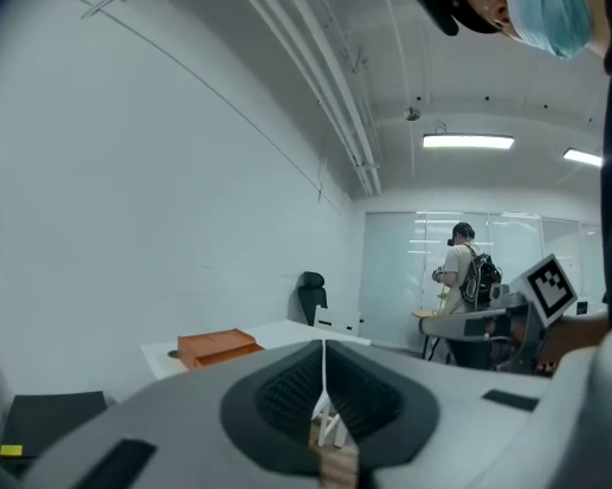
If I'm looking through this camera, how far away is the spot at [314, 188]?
around 2.053 meters
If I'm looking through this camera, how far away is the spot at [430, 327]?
around 0.176 meters
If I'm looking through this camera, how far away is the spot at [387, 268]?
around 2.814 meters
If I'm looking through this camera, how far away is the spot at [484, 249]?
around 2.102 meters
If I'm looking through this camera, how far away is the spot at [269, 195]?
around 1.424 meters
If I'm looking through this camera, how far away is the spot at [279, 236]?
around 1.551 meters
